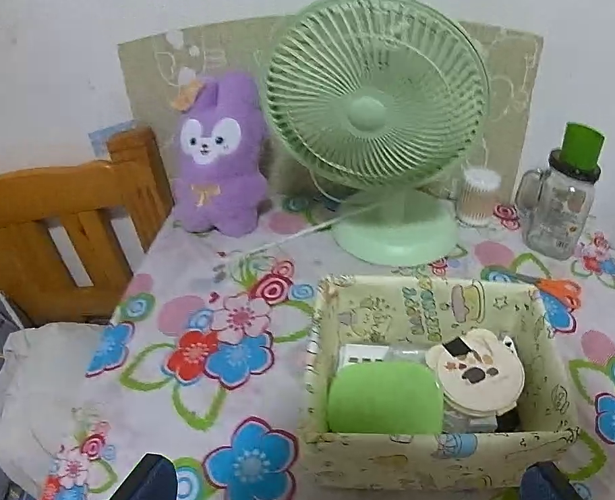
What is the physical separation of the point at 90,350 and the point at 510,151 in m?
0.696

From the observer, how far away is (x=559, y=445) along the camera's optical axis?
22.4cm

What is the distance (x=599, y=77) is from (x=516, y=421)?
1.732ft

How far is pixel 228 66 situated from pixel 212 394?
44.6cm

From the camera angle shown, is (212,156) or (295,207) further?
(295,207)

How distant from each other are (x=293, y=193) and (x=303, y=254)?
0.526 ft

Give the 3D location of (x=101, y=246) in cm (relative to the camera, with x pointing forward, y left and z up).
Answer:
(74.1, 40.0, 2.4)

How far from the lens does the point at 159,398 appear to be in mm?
391

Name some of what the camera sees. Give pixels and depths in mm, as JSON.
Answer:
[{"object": "green desk fan", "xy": [381, 138], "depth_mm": 378}, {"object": "green rounded-square lid", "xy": [384, 401], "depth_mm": 289}, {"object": "pale green fabric storage box", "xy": [408, 465], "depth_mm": 251}, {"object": "purple plush", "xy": [218, 152], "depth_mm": 546}]

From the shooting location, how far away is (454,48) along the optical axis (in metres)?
0.317

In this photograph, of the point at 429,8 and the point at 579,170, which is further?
the point at 579,170

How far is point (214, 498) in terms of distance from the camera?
0.304m

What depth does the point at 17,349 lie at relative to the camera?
58.1 centimetres

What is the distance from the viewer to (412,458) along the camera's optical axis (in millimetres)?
239

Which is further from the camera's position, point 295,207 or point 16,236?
point 16,236

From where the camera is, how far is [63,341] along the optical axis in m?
0.548

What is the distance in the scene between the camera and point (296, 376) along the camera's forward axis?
402mm

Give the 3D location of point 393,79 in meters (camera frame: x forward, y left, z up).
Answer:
(0.336, -0.070, 0.152)
